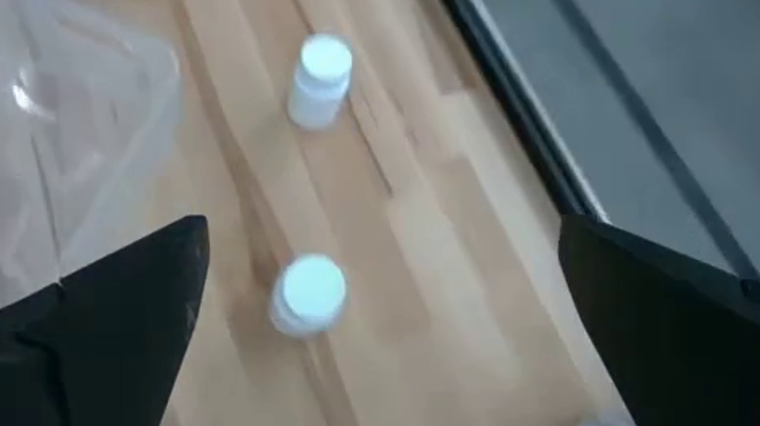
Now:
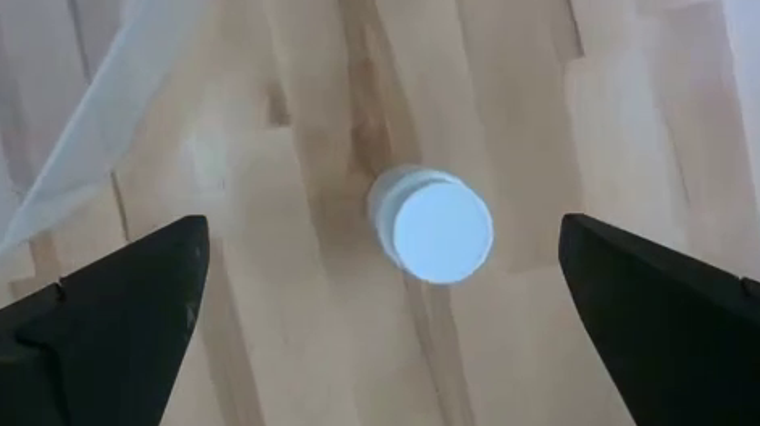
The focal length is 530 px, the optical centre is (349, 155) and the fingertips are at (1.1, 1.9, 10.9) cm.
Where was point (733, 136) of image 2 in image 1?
[499, 233]
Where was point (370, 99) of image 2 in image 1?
[260, 237]
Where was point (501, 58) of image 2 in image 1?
[343, 203]
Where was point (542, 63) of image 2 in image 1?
[370, 203]
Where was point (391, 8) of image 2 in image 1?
[268, 182]
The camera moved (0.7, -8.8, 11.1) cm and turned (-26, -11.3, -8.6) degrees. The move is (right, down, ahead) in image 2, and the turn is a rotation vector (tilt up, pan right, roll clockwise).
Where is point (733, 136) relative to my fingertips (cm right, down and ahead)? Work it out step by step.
Same point in image 1: (499, 233)
Lens distortion: small
With the camera's turn undone = (499, 233) rotated by (26, 11.3, 8.6) degrees = (632, 17)
Parallax in y = 17 − 136 = -119 px
Pixels from centre = 17 − 155 = -138 px
Depth = (focal length × move down − pixels from centre × move ahead) ÷ parallax = (530 × (-8.8) − (-138) × 11.1) ÷ (-119) = (-4664 − (-1531.8)) ÷ (-119) = -3132.2 ÷ (-119) = 26.3 cm
Right of the camera ≈ 19.3 cm
Down from the camera ≈ -1.0 cm
From the fingertips = (right, down, depth) − fingertips = (19.3, -1.0, 26.3) − (1.1, 1.9, 10.9) = (18.2, -2.9, 15.4) cm
Between the fingers? no
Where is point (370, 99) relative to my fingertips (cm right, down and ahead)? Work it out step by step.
Same point in image 1: (260, 237)
Lens distortion: small
With the camera's turn undone = (260, 237) rotated by (26, 11.3, 8.6) degrees = (373, -15)
Parallax in y = -15 − 99 = -114 px
Pixels from centre = -15 − 155 = -170 px
Depth = (focal length × move down − pixels from centre × move ahead) ÷ parallax = (530 × (-8.8) − (-170) × 11.1) ÷ (-114) = (-4664 − (-1887)) ÷ (-114) = -2777 ÷ (-114) = 24.4 cm
Right of the camera = (x − centre x) × depth ÷ focal length = (370 − 349) × 24.4 ÷ 530 = 1.0 cm
Down from the camera = (y − centre y) × depth ÷ focal length = (99 − 155) × 24.4 ÷ 530 = -2.6 cm
From the fingertips = (right, down, depth) − fingertips = (1.0, -2.6, 24.4) − (1.1, 1.9, 10.9) = (-0.1, -4.5, 13.5) cm
Between the fingers? no
